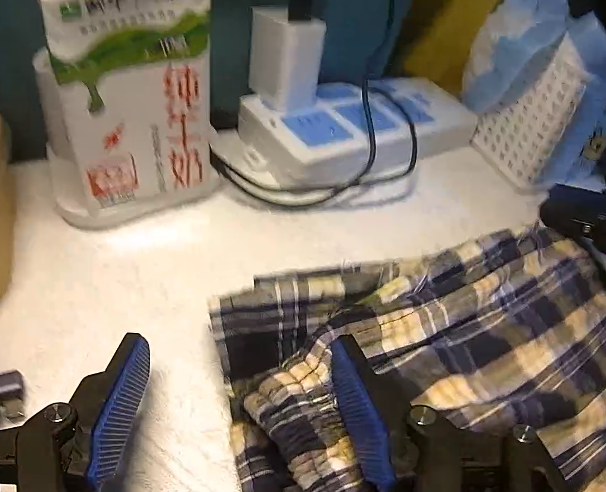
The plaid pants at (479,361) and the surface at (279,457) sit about 9 centimetres from each other.
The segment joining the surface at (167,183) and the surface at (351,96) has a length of 14 centimetres.
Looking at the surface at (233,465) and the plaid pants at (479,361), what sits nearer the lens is the surface at (233,465).
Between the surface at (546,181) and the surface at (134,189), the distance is 30 centimetres.
